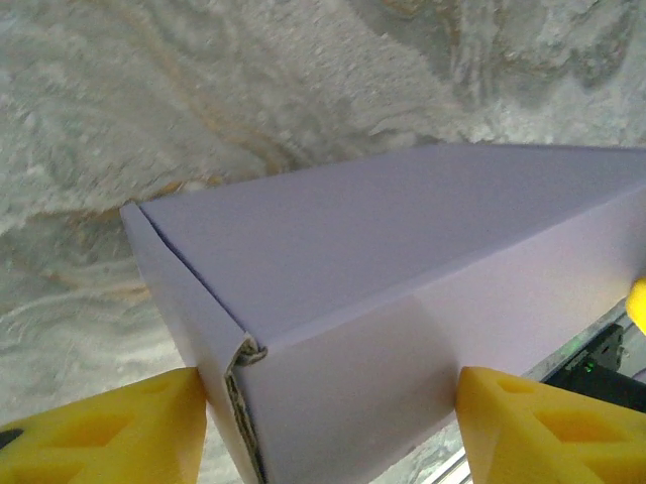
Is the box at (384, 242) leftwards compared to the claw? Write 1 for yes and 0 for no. 0
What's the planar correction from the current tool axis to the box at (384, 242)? To line the gripper up with the box at (384, 242) in its own frame, it should move 1.2 centimeters to the right and 3.0 centimeters up.
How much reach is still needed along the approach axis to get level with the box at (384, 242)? Depth-wise, along the approach, the box at (384, 242) lies in front of the fingers by 1.8 centimeters.
